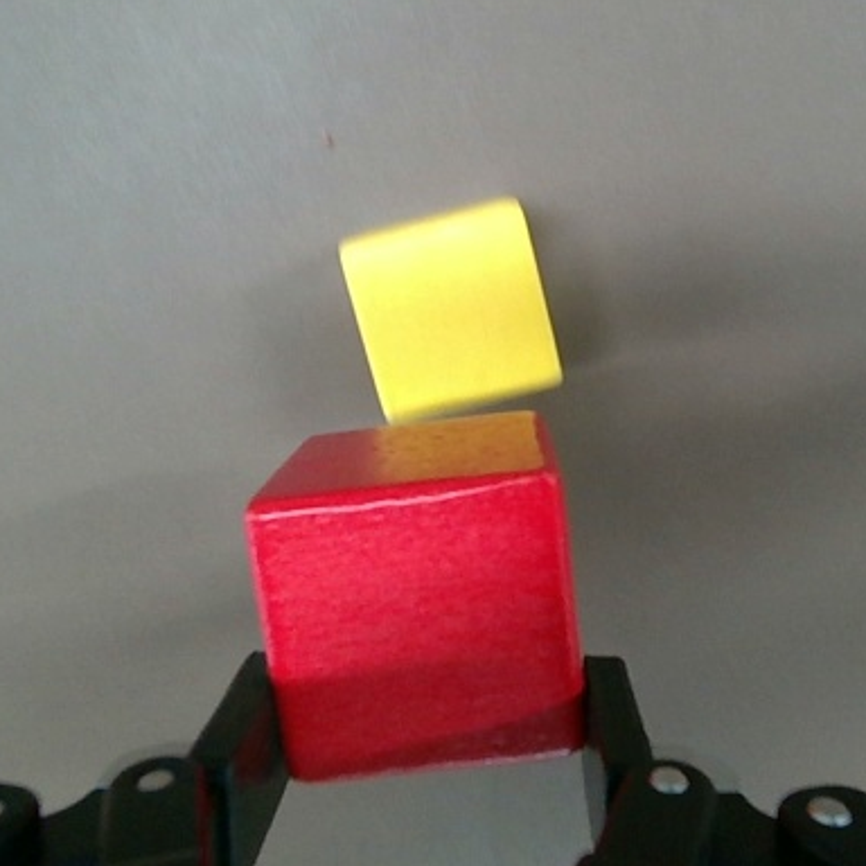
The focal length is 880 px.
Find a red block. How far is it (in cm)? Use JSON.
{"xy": [409, 542], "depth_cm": 13.7}
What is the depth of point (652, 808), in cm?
10.8
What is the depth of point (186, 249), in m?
0.264
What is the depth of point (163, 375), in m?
0.273
